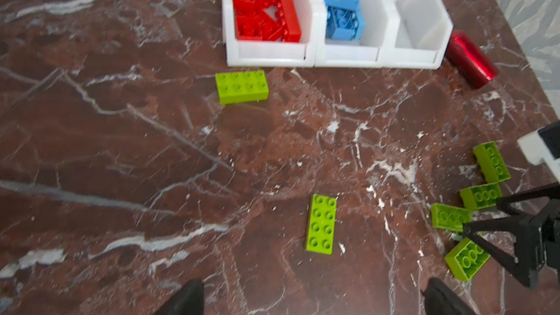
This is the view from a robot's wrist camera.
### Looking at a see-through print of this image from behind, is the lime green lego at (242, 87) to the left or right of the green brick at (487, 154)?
Right

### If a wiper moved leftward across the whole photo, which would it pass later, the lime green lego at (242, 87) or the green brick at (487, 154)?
The lime green lego

